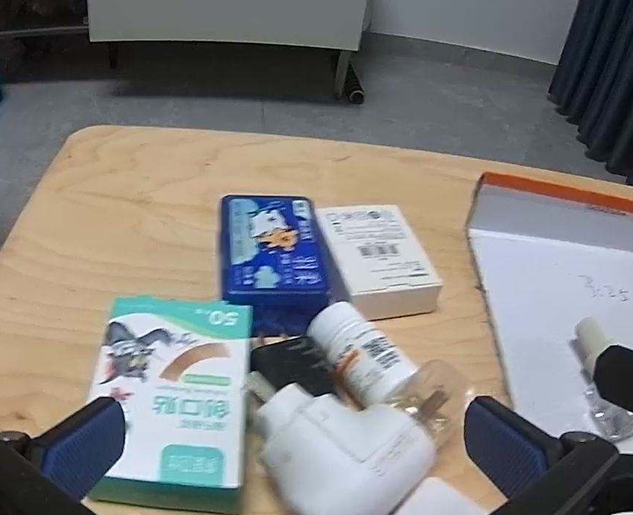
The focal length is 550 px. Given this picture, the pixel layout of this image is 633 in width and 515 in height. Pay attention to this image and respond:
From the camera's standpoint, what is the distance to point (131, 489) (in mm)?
204

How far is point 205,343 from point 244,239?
0.252 feet

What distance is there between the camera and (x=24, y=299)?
0.972 ft

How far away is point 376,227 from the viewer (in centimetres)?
34.4

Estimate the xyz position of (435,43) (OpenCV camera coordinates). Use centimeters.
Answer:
(39.0, -69.9, 167.2)

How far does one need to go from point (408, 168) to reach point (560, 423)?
25.0cm

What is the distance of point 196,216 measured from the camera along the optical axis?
0.371 meters

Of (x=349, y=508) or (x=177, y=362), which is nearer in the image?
(x=349, y=508)

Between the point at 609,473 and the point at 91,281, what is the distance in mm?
300

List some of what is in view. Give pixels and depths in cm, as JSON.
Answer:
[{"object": "blue case", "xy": [273, 250], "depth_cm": 30.7}, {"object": "pill bottle", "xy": [362, 353], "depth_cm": 26.4}, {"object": "plaster box", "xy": [173, 401], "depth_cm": 22.7}, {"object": "amber bottle", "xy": [428, 397], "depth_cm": 25.0}, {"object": "black adapter", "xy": [292, 364], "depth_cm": 26.4}, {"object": "table", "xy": [151, 172], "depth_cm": 40.4}]

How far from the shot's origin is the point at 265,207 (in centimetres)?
33.5

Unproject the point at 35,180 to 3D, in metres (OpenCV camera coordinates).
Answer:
(-0.561, -0.159, 0.997)

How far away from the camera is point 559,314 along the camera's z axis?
0.342 meters

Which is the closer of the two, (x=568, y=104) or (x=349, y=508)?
(x=349, y=508)

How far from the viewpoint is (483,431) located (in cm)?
12.8

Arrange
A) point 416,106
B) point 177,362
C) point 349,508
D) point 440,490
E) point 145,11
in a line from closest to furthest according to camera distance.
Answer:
1. point 349,508
2. point 440,490
3. point 177,362
4. point 145,11
5. point 416,106

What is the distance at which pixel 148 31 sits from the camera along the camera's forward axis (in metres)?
1.099

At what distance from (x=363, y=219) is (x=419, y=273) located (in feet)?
0.177
